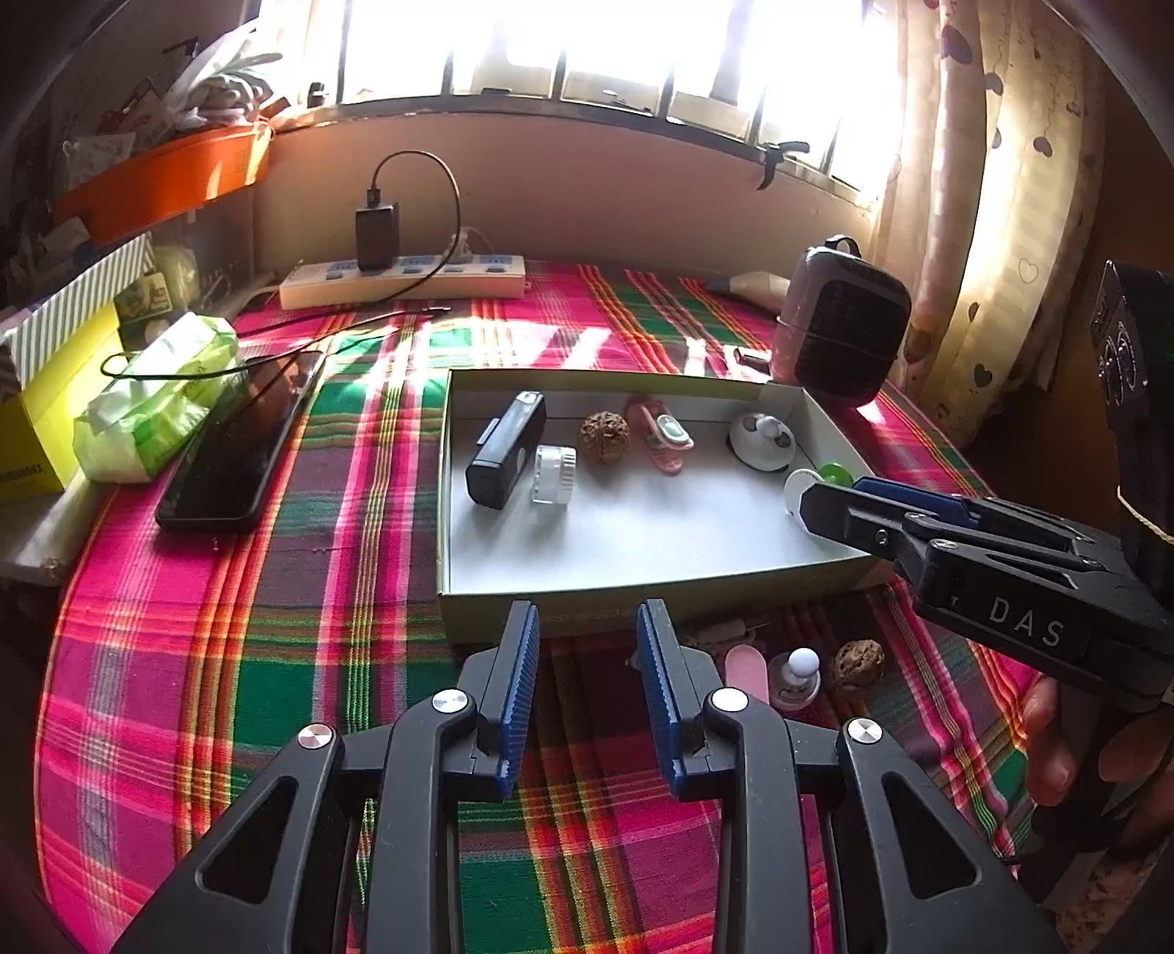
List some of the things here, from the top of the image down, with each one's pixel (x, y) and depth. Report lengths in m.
black power adapter: [377, 224]; 0.339 m
white power strip: [486, 276]; 0.384 m
black rectangular device: [511, 439]; 0.209 m
pink hair clip: [665, 439]; 0.243 m
black smartphone: [220, 482]; 0.185 m
shallow cardboard box: [718, 535]; 0.226 m
small white bottle: [795, 678]; 0.154 m

